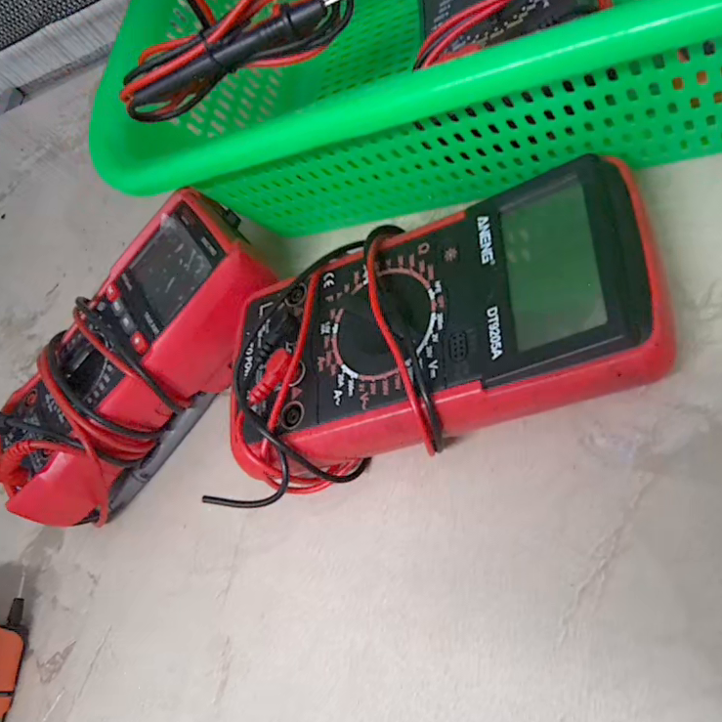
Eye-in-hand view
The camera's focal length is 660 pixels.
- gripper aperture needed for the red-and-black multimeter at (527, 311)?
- 88 mm.
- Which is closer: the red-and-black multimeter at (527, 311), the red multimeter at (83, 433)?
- The red-and-black multimeter.
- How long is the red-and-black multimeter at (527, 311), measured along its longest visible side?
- 179 mm.
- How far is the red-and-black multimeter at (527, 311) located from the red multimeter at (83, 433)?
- 225 mm.
